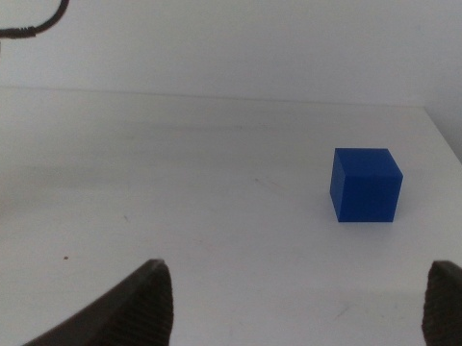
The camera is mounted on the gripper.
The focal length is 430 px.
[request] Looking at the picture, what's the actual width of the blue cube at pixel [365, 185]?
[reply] 2.6 inches
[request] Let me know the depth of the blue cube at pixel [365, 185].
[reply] 15.1 inches
